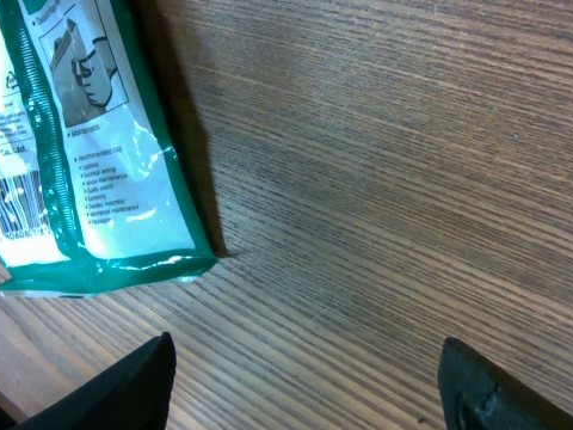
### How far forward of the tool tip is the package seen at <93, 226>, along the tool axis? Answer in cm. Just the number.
8.3

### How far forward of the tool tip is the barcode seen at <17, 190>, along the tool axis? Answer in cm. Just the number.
10.3

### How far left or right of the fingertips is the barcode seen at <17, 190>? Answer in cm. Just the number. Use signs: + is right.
-14.2

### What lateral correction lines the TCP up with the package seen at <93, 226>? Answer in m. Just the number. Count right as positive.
-0.096

